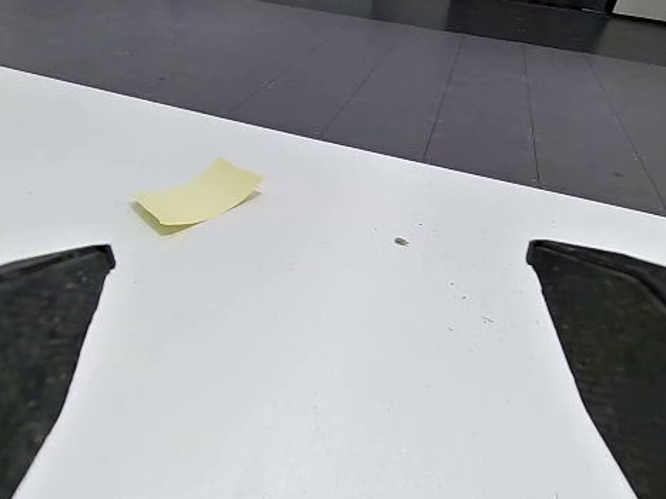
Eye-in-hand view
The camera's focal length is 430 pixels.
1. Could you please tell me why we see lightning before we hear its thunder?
Light travels much faster than sound through air, so the flash reaches us first.
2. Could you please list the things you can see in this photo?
I can see a curved piece of yellow paper, a few dark specks, a white surface, a grey floor, and two dark gripper fingers.
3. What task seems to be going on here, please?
The gripper is open above the surface, perhaps about to pick something up or clean up, though the photo alone doesn't make the task certain.
4. What's the distance to the yellow note at pixel x=198, y=191 from the camera position (millimeters)? Digits only.
372
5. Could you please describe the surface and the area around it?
The surface is plain, smooth and white, with a grey floor marked by seam lines beyond it.
